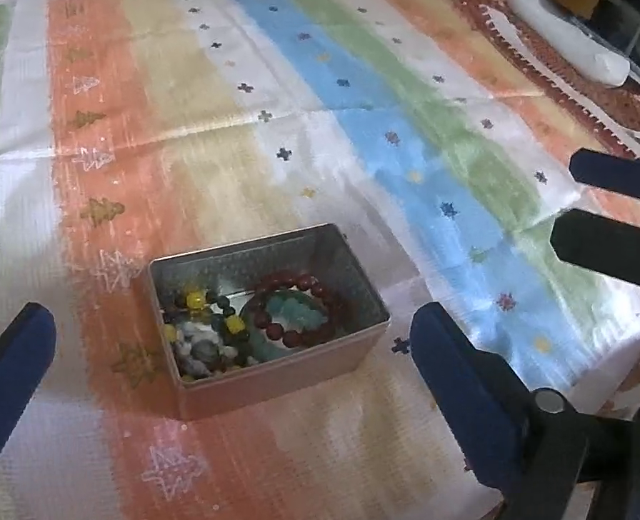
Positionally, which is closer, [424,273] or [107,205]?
[107,205]

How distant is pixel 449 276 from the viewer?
40.4 cm

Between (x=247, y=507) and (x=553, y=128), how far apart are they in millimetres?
699

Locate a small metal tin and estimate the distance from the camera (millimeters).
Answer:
[357, 272], 307 millimeters

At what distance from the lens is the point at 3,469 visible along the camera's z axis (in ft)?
0.676

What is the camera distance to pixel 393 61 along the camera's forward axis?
0.635 metres

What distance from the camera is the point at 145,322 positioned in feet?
1.014

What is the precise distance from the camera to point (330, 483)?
26.9cm

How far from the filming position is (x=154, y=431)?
0.860 feet

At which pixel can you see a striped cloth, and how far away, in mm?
(151, 116), 433 mm

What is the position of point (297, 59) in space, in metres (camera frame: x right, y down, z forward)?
(-0.025, -0.276, 0.564)

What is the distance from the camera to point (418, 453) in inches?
11.55

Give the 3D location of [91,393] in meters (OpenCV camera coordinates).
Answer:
(-0.149, 0.097, 0.261)

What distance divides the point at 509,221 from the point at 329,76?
0.302m

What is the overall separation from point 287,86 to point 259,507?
461 millimetres

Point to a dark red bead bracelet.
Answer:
[299, 312]

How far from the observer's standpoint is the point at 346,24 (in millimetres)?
679

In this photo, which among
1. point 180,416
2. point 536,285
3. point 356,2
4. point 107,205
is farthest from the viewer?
point 356,2

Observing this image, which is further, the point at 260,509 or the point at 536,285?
the point at 536,285

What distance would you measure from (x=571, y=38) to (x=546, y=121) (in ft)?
1.418
